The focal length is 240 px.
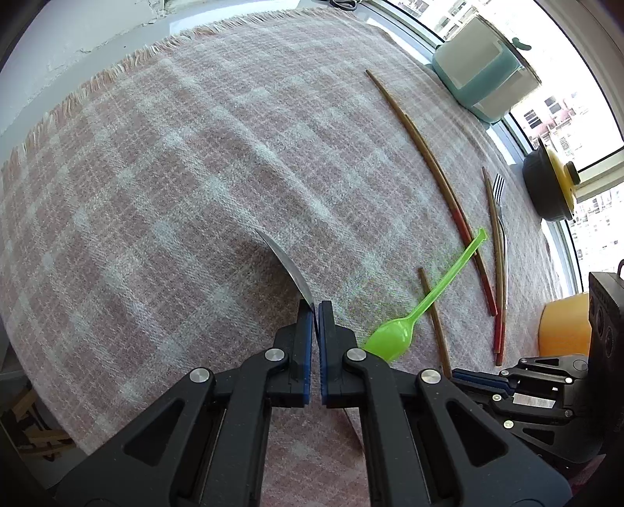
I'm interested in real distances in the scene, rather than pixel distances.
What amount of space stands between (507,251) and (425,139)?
17.0 cm

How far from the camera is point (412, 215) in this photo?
17.6cm

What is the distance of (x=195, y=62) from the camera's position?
5.77 inches

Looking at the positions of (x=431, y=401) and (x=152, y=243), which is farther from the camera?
(x=152, y=243)

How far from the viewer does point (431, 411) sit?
0.050 meters

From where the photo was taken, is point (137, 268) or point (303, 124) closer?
point (137, 268)

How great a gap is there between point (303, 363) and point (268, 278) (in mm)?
62

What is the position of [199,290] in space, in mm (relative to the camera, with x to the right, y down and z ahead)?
(-59, 23, 115)

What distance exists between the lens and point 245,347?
11.6 centimetres

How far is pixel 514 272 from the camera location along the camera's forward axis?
0.221 m

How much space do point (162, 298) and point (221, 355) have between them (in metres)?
0.044

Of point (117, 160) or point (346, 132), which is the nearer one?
point (117, 160)

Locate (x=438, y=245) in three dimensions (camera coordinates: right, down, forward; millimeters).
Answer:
(102, -1, 177)

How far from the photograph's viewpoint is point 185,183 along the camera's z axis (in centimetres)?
12.5

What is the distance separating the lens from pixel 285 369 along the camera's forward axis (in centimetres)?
7.6

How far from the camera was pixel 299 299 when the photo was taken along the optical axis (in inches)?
5.17

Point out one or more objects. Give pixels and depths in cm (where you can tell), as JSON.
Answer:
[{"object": "pale teal container", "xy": [484, 70]}, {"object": "green spoon", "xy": [392, 338], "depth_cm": 12.8}, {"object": "yellow lid", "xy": [563, 180]}, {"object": "metal spoon", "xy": [287, 265], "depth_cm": 12.6}]

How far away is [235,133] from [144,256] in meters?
0.096
